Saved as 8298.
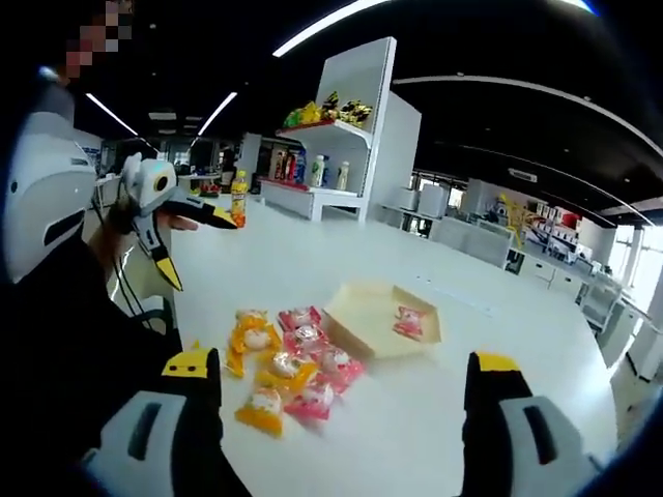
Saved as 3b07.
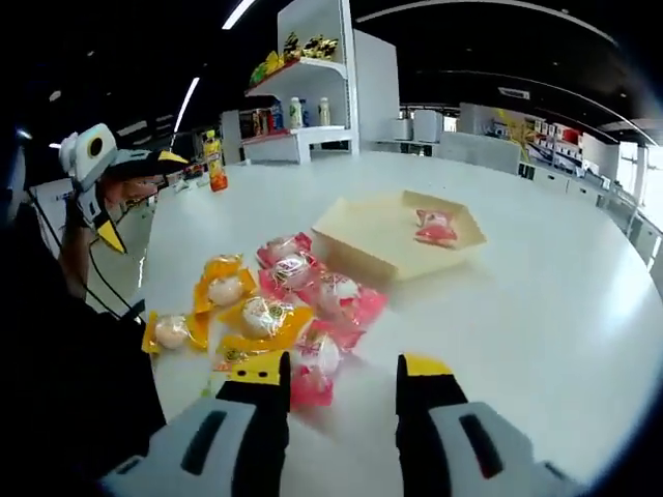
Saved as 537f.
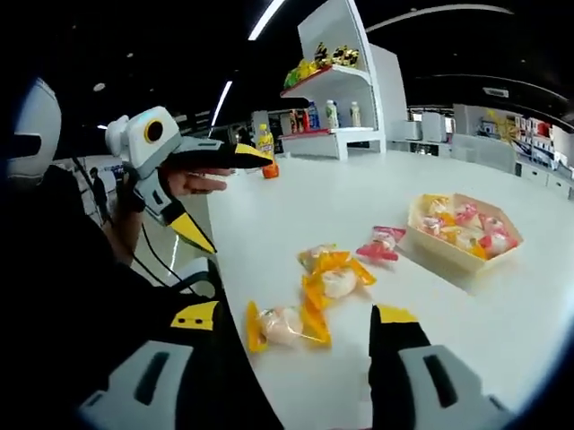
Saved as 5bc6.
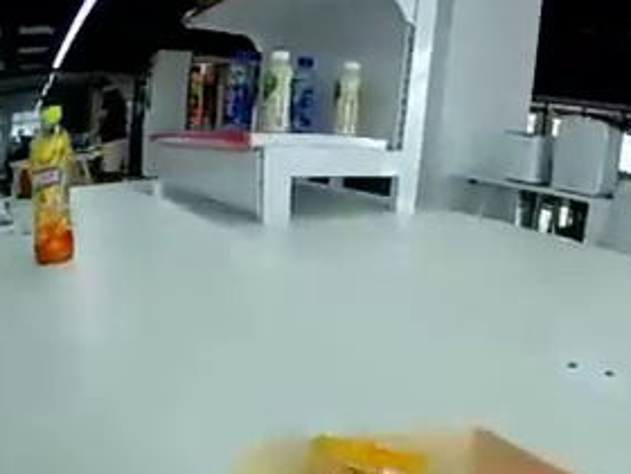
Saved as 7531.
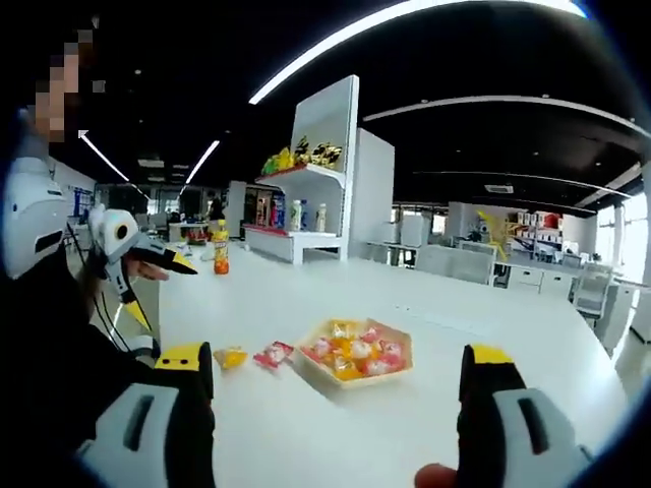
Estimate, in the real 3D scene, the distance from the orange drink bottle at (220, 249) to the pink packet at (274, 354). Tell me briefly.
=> 0.598 meters or so.
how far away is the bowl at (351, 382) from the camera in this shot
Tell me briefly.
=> The depth is 0.245 meters.
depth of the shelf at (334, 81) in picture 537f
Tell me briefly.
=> That's 0.938 meters.
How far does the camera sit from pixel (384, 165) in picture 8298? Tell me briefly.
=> Close to 2.924 meters.
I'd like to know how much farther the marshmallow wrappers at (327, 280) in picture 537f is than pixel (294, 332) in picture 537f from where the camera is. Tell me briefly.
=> Around 0.040 meters deeper.
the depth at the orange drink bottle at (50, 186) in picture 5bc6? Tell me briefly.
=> Close to 0.596 meters.
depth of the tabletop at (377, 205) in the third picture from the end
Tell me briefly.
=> I'd say 0.352 meters.
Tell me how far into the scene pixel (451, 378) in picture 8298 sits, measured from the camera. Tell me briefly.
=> Somewhere near 0.253 meters.
